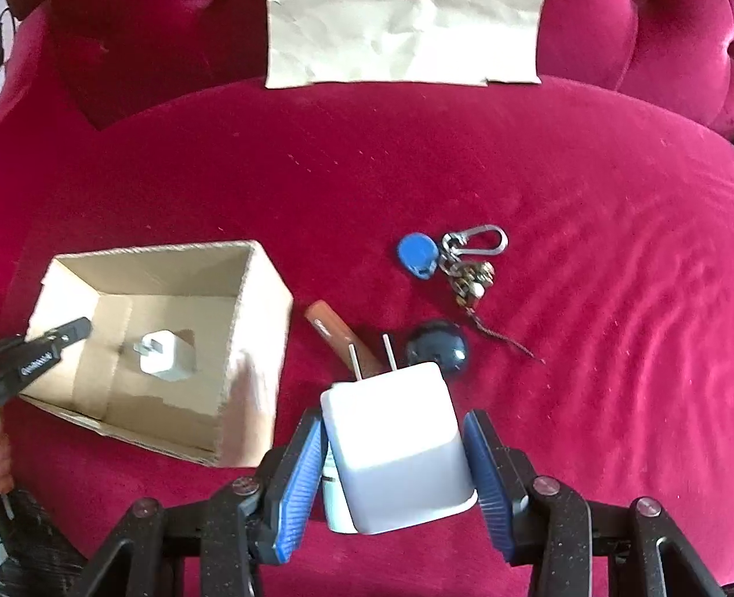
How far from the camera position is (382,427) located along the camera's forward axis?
10.5 cm

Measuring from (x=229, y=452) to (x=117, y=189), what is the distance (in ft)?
1.13

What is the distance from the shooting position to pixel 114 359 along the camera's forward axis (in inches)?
9.81

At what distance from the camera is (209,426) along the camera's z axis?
0.22 m

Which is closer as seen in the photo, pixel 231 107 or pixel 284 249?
pixel 284 249

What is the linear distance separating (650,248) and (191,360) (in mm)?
366

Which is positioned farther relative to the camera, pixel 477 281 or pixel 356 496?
pixel 477 281

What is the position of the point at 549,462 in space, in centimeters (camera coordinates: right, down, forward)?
(10.6, 9.6, 17.3)

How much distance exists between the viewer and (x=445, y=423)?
104mm

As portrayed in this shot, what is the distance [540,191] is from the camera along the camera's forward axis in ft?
0.83

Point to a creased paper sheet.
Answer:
(403, 11)

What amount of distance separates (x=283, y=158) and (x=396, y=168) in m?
0.11

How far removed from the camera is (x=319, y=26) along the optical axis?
306 mm

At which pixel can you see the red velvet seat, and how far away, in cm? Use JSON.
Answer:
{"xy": [635, 329], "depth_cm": 19.6}

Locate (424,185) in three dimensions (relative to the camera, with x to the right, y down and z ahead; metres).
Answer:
(0.045, -0.090, 0.271)

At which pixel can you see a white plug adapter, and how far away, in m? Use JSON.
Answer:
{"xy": [397, 444], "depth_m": 0.103}

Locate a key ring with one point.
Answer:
(449, 259)

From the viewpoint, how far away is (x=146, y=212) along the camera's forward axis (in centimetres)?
30.1

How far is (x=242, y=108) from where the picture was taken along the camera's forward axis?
0.35 meters

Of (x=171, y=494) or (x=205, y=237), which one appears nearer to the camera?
(x=171, y=494)

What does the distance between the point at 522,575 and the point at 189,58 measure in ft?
2.08
